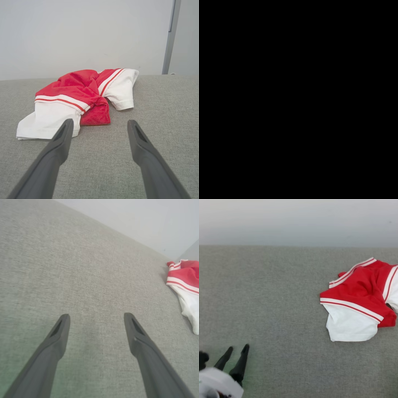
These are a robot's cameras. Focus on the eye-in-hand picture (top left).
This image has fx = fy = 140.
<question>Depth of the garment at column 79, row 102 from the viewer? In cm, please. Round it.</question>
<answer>23</answer>
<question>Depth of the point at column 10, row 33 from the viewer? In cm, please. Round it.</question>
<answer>59</answer>
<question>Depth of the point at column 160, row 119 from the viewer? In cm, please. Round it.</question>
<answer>24</answer>
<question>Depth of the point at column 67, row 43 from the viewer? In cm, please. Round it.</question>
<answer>60</answer>
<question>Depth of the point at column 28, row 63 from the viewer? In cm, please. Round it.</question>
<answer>67</answer>
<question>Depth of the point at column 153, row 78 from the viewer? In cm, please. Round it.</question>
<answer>39</answer>
